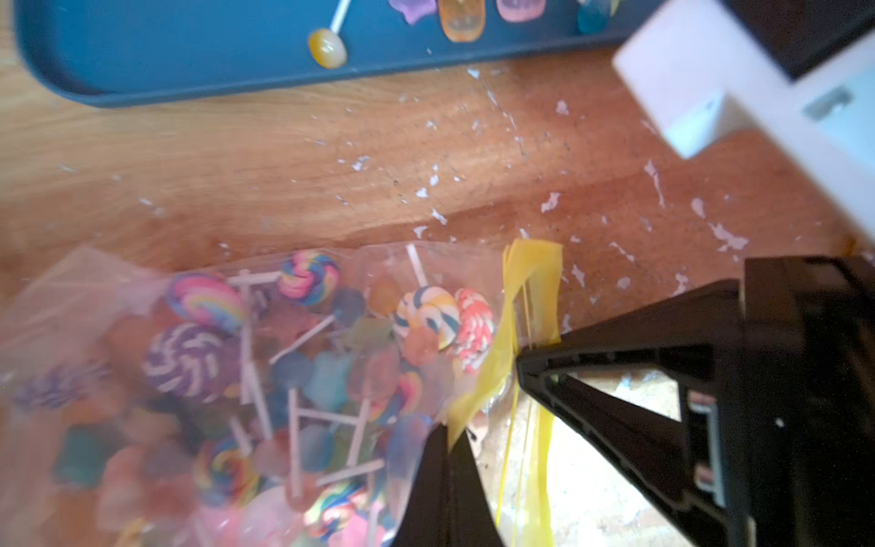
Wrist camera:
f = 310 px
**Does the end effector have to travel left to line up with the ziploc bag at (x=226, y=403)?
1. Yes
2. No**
1

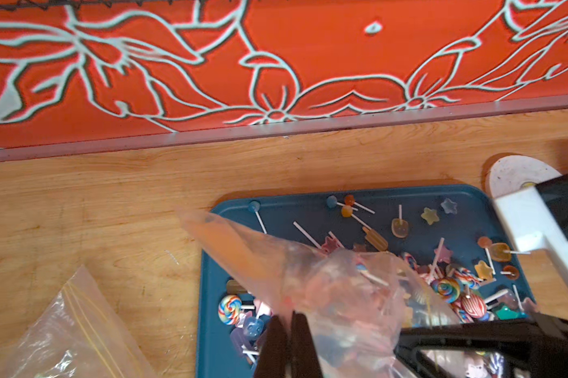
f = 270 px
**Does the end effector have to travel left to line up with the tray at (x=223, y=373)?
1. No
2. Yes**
2

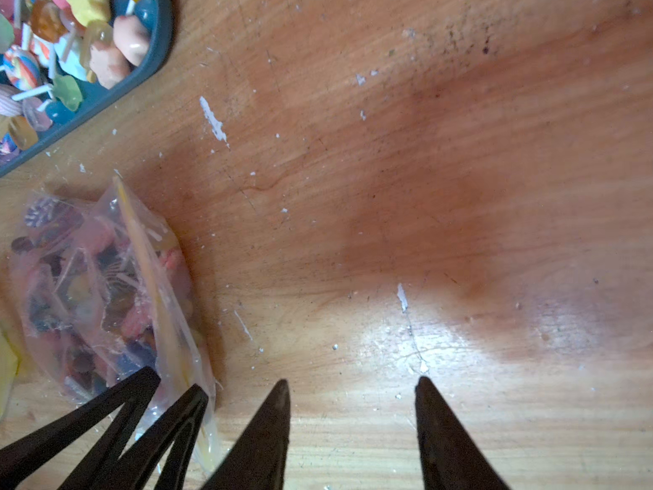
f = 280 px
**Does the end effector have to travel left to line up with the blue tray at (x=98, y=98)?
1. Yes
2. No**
1

